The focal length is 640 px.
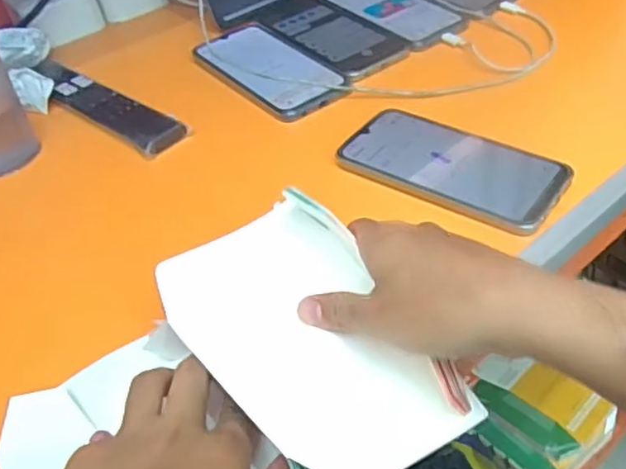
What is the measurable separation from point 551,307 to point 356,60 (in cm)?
42.2

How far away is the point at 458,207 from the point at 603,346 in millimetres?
211

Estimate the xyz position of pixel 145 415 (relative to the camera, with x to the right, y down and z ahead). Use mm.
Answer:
(-77, 85, 306)

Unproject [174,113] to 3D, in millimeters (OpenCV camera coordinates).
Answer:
(-122, -108, 592)

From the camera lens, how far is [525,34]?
0.62m

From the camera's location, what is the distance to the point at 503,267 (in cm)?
28.0

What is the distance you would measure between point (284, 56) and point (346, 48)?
6.3cm

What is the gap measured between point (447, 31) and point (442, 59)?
0.203 feet

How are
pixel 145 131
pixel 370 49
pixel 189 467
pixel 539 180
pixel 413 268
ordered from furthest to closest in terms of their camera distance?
pixel 370 49 > pixel 145 131 > pixel 539 180 > pixel 413 268 > pixel 189 467

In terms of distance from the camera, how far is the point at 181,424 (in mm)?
300

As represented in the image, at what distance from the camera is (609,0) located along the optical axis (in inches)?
25.63

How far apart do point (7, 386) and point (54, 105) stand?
26.7 cm

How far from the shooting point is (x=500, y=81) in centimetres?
57.3

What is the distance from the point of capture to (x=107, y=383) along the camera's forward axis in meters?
0.38

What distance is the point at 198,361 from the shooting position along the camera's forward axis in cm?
33.3

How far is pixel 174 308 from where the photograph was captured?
352 mm

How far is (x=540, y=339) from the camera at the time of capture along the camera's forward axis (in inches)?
10.19

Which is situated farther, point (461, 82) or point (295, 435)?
point (461, 82)

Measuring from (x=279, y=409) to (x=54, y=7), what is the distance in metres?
0.58

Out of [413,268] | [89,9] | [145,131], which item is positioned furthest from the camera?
[89,9]

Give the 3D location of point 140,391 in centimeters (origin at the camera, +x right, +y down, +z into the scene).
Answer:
(-8.3, 7.7, 31.7)

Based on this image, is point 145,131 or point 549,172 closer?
point 549,172
